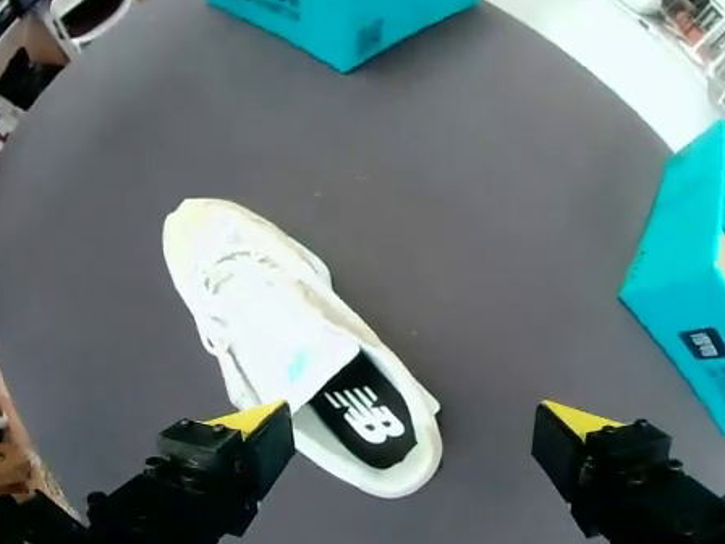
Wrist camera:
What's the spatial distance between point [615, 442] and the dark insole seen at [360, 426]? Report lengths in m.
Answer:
approximately 0.202 m
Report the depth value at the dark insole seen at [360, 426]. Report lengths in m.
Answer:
approximately 0.235 m
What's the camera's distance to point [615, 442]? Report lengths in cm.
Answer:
approximately 5.8 cm
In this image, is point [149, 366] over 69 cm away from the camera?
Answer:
no
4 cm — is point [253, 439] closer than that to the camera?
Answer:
no
